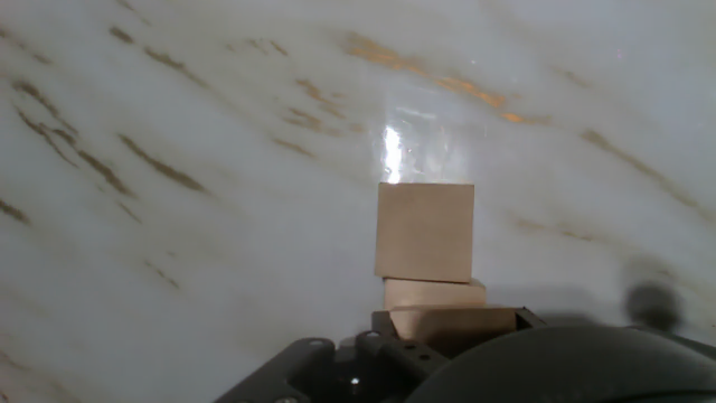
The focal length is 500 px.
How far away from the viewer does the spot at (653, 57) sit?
about 29.1 cm
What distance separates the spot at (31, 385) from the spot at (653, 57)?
about 43.0 cm
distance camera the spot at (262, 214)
about 31.4 cm
